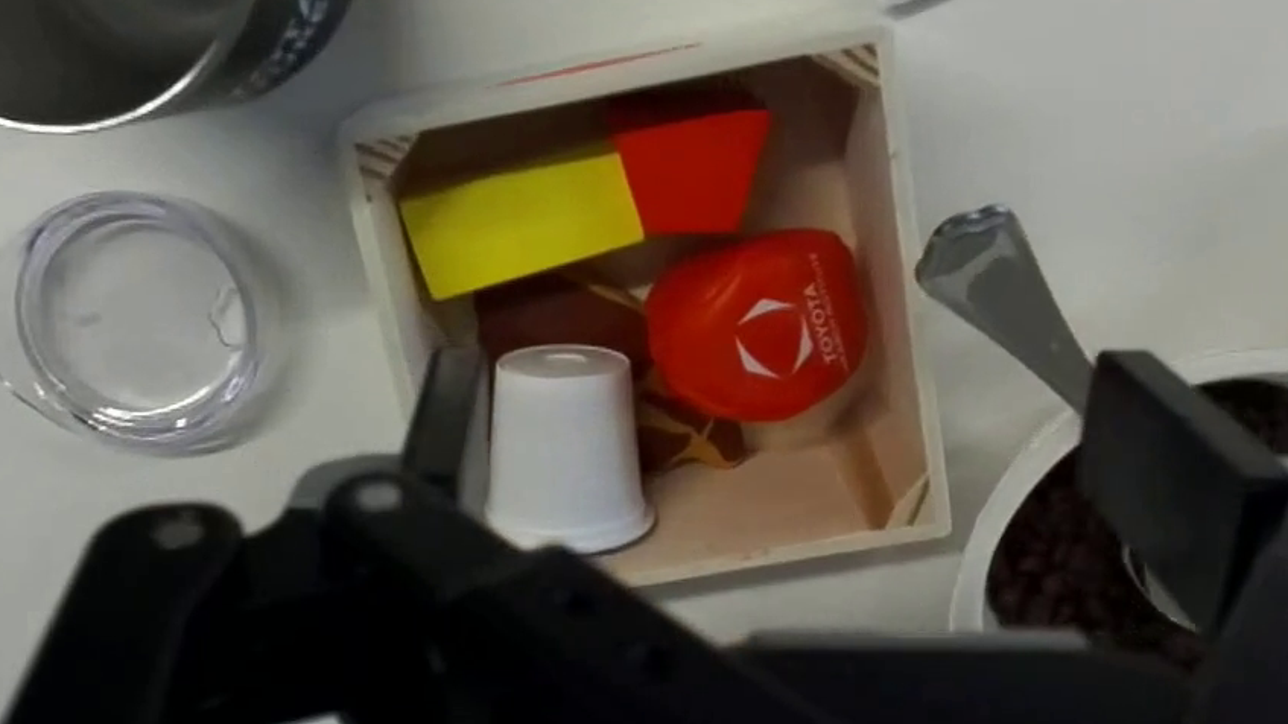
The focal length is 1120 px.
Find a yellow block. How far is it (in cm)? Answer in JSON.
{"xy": [519, 222], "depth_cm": 29.3}
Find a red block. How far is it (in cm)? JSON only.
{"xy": [688, 131], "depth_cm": 27.9}
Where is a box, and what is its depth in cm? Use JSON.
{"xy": [837, 492], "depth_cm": 32.2}
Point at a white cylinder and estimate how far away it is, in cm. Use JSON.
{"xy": [566, 484], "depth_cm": 30.1}
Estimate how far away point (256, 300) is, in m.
0.335
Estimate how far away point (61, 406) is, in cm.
34.1
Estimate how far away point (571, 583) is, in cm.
9.4
